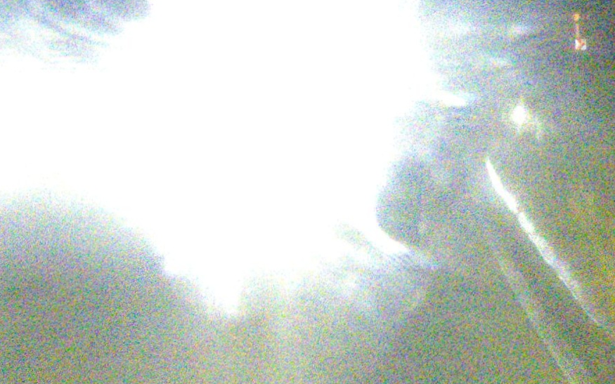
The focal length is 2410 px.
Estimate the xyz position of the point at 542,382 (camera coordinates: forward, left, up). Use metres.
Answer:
(12.02, -1.17, -0.95)

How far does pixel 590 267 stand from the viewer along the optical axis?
1721 cm

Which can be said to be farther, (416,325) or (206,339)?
(416,325)

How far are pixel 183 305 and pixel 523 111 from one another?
27880 mm

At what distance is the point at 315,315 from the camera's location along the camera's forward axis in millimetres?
15225

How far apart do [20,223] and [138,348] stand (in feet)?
68.8

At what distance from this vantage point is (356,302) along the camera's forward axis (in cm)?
1583

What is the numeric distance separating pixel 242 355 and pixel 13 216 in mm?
21437

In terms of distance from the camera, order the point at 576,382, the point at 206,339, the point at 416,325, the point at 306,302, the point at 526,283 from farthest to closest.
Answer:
the point at 526,283 > the point at 306,302 > the point at 416,325 > the point at 206,339 > the point at 576,382

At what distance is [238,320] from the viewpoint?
1498 centimetres

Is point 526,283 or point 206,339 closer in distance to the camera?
point 206,339

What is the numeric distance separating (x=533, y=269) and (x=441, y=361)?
6.01 m

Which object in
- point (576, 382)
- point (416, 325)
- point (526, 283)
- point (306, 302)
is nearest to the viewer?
point (576, 382)

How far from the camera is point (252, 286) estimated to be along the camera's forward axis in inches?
674

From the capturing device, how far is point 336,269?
18519mm

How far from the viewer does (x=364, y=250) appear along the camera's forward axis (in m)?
20.2

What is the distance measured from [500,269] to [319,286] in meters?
2.03

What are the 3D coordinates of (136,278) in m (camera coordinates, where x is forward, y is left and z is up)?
(17.33, 1.23, -0.61)

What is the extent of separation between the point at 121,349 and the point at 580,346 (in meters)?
2.63

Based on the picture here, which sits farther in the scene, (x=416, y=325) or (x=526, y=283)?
(x=526, y=283)

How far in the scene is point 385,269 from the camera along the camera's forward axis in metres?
18.7

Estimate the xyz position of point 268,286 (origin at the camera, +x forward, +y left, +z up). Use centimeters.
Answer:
(1719, 27, -67)

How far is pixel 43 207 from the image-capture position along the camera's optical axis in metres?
34.0
